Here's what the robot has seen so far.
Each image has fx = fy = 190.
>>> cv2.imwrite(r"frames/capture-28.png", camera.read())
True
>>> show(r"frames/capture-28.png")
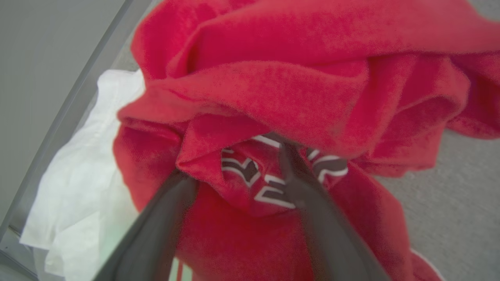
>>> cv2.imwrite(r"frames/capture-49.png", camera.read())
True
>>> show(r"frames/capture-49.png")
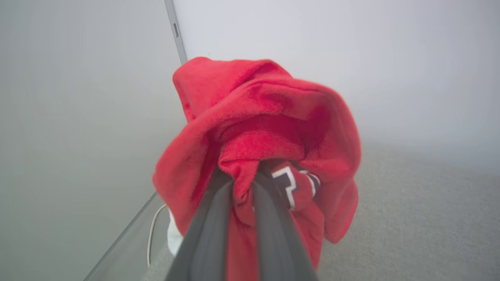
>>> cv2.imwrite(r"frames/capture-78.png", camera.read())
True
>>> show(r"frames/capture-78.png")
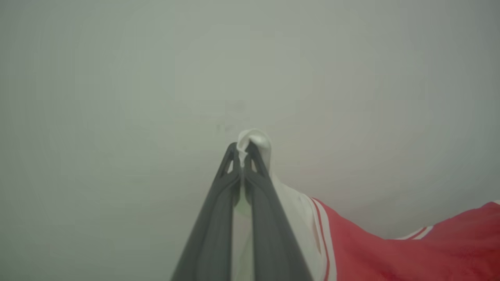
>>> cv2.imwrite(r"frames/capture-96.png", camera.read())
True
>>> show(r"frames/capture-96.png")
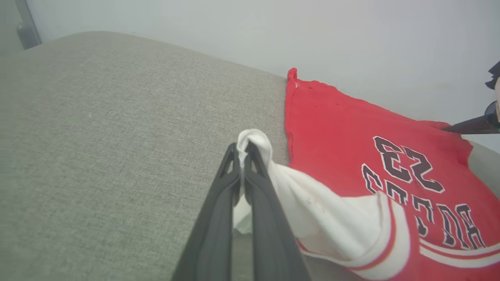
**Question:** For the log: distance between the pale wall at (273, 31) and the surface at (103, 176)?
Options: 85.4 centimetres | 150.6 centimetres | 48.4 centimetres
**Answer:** 48.4 centimetres

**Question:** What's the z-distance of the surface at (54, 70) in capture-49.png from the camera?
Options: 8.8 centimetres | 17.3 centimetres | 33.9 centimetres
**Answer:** 33.9 centimetres

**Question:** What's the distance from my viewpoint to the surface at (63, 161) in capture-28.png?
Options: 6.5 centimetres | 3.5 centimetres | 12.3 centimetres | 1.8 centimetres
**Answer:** 12.3 centimetres

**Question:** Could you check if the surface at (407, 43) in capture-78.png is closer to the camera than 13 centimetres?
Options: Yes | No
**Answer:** No

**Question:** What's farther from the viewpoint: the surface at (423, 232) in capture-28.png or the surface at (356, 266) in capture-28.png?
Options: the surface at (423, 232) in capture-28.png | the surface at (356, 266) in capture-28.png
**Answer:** the surface at (423, 232) in capture-28.png

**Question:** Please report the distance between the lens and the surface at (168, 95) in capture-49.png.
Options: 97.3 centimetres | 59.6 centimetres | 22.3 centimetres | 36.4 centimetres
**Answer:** 59.6 centimetres

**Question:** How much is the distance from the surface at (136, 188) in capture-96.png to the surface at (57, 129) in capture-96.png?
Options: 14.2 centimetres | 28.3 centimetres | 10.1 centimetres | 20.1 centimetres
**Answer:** 10.1 centimetres

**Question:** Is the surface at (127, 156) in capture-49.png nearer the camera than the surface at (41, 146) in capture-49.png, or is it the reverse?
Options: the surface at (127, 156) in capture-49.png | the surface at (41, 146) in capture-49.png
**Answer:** the surface at (41, 146) in capture-49.png

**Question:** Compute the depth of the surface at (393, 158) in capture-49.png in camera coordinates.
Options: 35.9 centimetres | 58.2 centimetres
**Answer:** 35.9 centimetres

